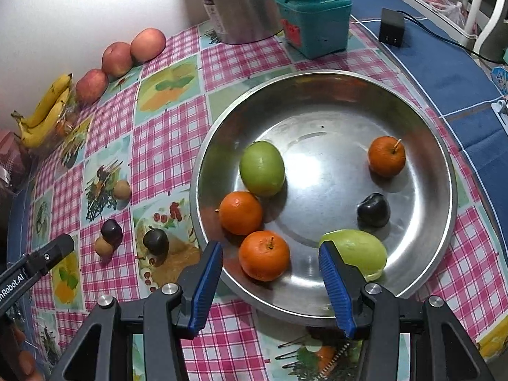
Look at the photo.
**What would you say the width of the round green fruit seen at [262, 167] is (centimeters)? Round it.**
It's about 4 cm across.

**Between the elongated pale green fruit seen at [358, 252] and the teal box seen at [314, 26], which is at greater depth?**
The teal box, it's more distant.

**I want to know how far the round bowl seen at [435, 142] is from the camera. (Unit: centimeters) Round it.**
That's 16 cm.

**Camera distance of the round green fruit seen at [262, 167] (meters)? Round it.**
Close to 0.18 m.

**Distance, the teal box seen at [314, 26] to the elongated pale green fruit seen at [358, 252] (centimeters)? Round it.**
Looks like 24 cm.

